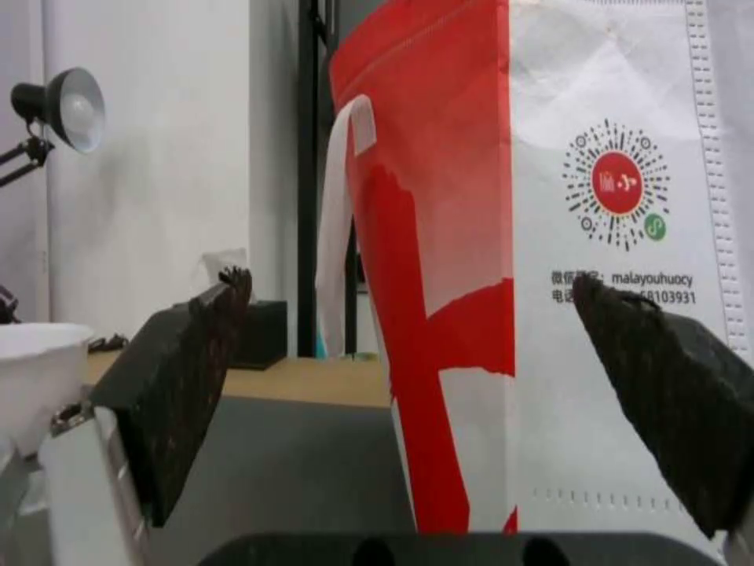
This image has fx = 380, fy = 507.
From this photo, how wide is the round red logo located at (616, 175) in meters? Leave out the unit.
0.023
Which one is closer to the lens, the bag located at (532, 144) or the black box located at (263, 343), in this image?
bag
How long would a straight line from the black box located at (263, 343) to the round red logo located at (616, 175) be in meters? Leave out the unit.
0.689
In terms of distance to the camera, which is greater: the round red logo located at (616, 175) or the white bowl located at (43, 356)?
white bowl
